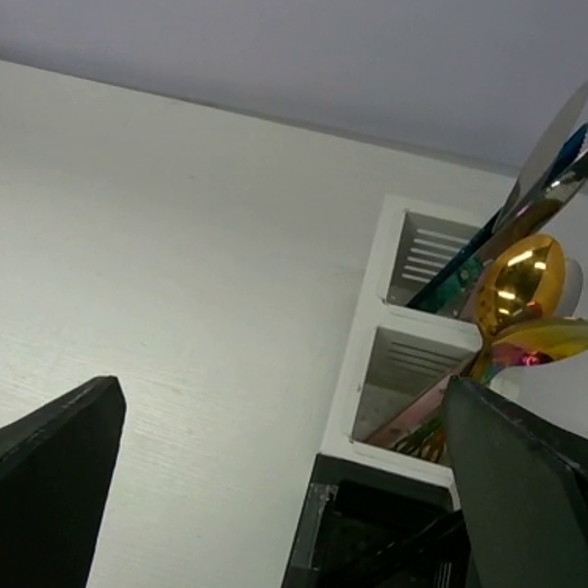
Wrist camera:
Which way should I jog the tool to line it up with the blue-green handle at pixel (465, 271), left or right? Right, judging by the image.
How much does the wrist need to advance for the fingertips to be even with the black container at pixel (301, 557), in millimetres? It's 29 millimetres.
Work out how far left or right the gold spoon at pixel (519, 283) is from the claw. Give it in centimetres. 13.8 centimetres right, more or less.
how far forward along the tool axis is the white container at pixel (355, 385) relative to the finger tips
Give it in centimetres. Looks like 12.1 centimetres.
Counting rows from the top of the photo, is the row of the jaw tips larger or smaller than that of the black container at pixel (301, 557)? The row number is smaller for the jaw tips.
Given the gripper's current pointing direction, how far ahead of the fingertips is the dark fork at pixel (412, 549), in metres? Approx. 0.041 metres.
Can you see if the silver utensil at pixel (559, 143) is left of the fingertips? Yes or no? no
